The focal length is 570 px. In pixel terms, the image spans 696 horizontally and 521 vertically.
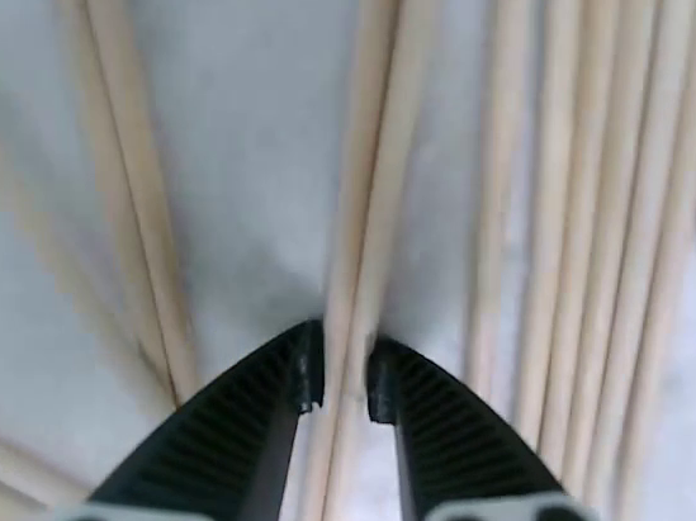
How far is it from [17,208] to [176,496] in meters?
0.072

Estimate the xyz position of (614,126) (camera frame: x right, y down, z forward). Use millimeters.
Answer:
(52, -26, 110)

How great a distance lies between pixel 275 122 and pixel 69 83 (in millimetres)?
39

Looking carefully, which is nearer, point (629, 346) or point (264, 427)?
point (264, 427)

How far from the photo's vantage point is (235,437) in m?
0.097

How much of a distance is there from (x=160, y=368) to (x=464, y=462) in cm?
7.8

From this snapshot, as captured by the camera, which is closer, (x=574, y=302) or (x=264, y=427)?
(x=264, y=427)

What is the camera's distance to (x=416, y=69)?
0.349ft

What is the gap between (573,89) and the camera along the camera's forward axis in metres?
0.107

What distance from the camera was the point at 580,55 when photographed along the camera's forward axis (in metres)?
0.105

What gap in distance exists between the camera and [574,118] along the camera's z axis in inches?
4.33

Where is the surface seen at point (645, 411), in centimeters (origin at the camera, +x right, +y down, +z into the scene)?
(7.5, 3.8, 14.1)

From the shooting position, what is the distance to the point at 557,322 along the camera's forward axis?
0.131m

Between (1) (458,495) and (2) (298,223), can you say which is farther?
(2) (298,223)

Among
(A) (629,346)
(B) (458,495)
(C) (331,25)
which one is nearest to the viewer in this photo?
(B) (458,495)

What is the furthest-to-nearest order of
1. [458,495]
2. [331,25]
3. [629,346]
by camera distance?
1. [629,346]
2. [331,25]
3. [458,495]

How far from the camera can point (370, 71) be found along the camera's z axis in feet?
0.357

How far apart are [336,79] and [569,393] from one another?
0.093 metres

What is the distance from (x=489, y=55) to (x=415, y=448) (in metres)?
0.073

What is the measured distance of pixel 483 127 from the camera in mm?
114

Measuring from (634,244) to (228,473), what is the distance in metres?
0.094

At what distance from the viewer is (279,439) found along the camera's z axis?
0.105 meters

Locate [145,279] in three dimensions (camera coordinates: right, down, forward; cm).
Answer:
(-4.5, 0.4, 13.0)
